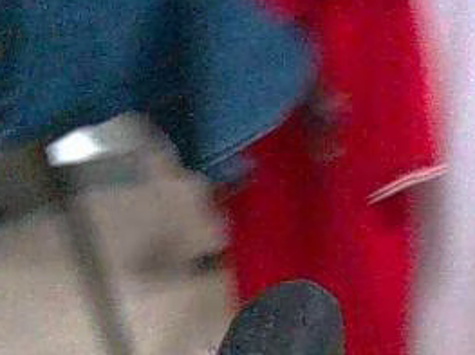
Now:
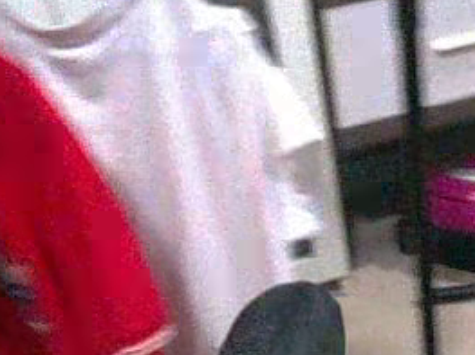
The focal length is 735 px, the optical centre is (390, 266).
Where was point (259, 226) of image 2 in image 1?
out of view
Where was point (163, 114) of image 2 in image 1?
out of view
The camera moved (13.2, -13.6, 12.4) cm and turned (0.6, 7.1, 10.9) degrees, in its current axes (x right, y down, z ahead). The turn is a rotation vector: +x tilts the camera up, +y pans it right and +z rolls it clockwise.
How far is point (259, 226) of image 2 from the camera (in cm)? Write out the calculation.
In image 1: out of view, so can't triangulate
Estimated depth ≈ 63.8 cm
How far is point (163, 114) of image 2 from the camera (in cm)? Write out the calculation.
In image 1: out of view, so can't triangulate
Estimated depth ≈ 58.9 cm
